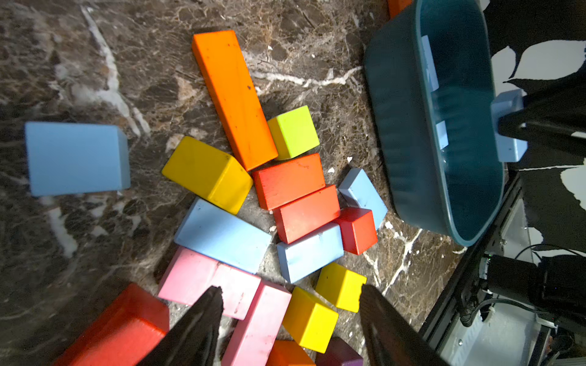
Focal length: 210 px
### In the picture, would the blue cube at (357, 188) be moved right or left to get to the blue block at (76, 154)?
left

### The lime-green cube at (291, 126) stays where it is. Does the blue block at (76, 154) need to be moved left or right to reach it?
right

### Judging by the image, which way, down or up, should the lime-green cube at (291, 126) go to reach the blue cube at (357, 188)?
down

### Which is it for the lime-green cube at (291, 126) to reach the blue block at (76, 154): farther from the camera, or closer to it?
closer

